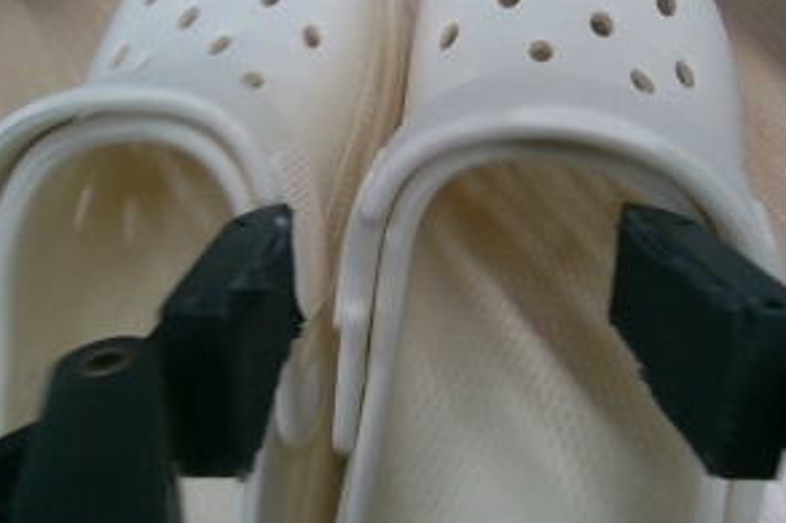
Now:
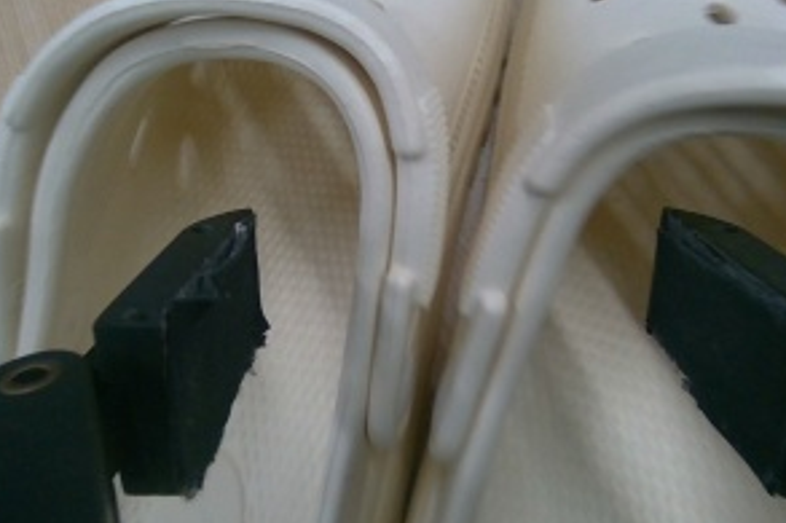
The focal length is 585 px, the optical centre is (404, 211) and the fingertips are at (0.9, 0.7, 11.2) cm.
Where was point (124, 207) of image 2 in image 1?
[74, 268]
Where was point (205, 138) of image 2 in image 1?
[146, 197]
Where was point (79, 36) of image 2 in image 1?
[0, 139]
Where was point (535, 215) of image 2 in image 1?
[375, 240]
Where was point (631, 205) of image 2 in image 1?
[514, 213]
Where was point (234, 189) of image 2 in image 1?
[173, 239]
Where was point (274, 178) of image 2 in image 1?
[207, 226]
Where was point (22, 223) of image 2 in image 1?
out of view
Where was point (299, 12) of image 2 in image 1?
[166, 104]
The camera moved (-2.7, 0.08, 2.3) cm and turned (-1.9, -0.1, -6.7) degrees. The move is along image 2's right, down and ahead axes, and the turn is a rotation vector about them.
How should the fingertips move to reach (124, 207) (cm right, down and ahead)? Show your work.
In image 1: (74, 268)
Lens distortion: small
With the camera's turn undone = (74, 268) rotated by (1.9, 0.1, 6.7) degrees = (73, 210)
Shift in x = 73 - 124 = -51 px
Pixels from centre = 73 - 404 = -331 px
Depth = (focal length * move right - pixels from centre * move ahead) / shift = (585 * (-2.7) - (-331) * 2.3) / (-51) = (-1579.5 - (-761.3)) / (-51) = -818.2 / (-51) = 16.0 cm
Right of the camera = (x - centre x) * depth / focal length = (124 - 404) * 16.0 / 585 = -7.7 cm
Down from the camera = (y - centre y) * depth / focal length = (207 - 211) * 16.0 / 585 = -0.1 cm
Offset = (right, down, depth) - fingertips = (-7.7, -0.1, 16.0) - (0.9, 0.7, 11.2) = (-8.6, -0.8, 4.8) cm
Is that point where the fingertips would close? no
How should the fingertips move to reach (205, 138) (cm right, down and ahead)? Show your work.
In image 1: (146, 197)
Lens distortion: small
With the camera's turn undone = (146, 197) rotated by (1.9, 0.1, 6.7) degrees = (151, 148)
Shift in x = 151 - 205 = -54 px
Pixels from centre = 151 - 404 = -253 px
Depth = (focal length * move right - pixels from centre * move ahead) / shift = (585 * (-2.7) - (-253) * 2.3) / (-54) = (-1579.5 - (-581.9)) / (-54) = -997.6 / (-54) = 18.5 cm
Right of the camera = (x - centre x) * depth / focal length = (205 - 404) * 18.5 / 585 = -6.3 cm
Down from the camera = (y - centre y) * depth / focal length = (138 - 211) * 18.5 / 585 = -2.3 cm
Offset = (right, down, depth) - fingertips = (-6.3, -2.3, 18.5) - (0.9, 0.7, 11.2) = (-7.2, -3.0, 7.3) cm
Is that point where the fingertips would close? no
